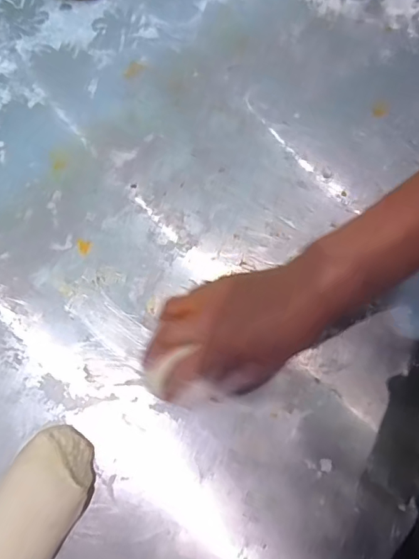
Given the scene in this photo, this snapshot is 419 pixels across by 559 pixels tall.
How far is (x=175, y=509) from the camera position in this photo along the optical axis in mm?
411

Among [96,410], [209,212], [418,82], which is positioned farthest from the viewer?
[418,82]

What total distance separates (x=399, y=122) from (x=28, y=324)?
414 millimetres

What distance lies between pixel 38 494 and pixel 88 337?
0.125m

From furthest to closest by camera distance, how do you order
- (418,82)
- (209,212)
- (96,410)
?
(418,82)
(209,212)
(96,410)

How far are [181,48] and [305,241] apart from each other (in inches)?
9.75

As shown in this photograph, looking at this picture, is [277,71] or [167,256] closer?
[167,256]

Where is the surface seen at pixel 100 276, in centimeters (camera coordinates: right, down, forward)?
(-10.0, -0.3, 44.1)

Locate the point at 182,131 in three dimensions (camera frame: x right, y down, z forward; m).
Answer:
(-0.027, -0.151, 0.482)

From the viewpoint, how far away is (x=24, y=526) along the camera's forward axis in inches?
14.21

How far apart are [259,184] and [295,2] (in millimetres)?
228

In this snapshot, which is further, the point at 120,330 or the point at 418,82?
the point at 418,82

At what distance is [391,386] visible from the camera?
44.5 cm

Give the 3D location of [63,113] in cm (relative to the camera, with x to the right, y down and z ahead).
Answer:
(-14.8, -16.8, 47.3)

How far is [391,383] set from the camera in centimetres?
44.6

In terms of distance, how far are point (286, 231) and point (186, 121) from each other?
0.152 m

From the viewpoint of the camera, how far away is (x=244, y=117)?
19.43 inches

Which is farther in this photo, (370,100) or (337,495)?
(370,100)

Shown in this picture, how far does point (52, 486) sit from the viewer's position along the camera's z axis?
37.0cm

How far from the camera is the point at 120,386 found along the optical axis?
0.421 metres

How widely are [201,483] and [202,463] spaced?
0.015 meters

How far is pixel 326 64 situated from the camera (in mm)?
515

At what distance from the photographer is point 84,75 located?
0.487 metres
